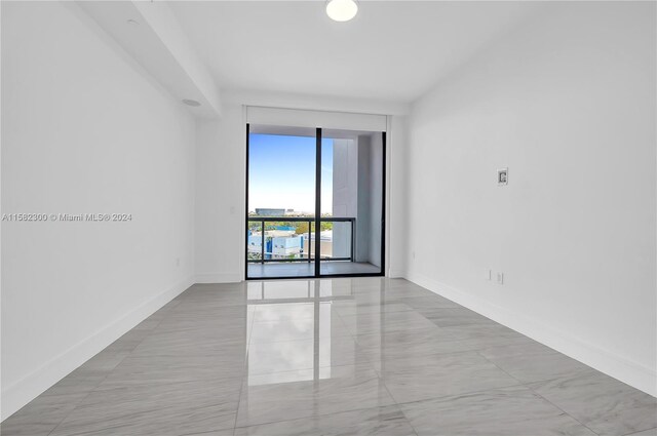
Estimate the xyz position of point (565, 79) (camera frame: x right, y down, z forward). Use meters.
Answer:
(1.76, -1.03, 2.32)

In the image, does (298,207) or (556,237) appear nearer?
(556,237)

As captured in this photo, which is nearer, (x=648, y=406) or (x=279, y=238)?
(x=648, y=406)

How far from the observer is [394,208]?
500 cm

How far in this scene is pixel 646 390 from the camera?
178 centimetres

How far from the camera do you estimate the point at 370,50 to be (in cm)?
320

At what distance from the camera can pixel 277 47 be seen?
3162 mm

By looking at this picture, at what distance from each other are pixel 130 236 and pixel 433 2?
3155 millimetres

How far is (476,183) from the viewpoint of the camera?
330cm

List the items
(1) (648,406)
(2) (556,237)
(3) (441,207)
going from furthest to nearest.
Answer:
1. (3) (441,207)
2. (2) (556,237)
3. (1) (648,406)

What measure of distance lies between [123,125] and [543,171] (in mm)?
3415

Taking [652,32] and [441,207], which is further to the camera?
[441,207]

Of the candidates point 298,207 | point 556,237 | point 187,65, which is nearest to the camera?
point 556,237

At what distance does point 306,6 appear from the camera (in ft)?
8.30

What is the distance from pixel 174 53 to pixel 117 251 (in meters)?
1.68

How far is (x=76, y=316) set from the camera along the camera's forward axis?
6.50 feet

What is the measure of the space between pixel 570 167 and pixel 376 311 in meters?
2.08

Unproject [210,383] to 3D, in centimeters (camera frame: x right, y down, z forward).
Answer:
(-69, 98, 184)

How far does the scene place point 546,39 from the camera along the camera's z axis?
248cm

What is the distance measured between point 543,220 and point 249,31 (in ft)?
9.93

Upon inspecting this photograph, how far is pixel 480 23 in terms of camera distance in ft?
8.91

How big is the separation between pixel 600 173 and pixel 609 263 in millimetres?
586

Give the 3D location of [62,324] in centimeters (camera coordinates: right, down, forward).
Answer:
(-158, 63, 185)
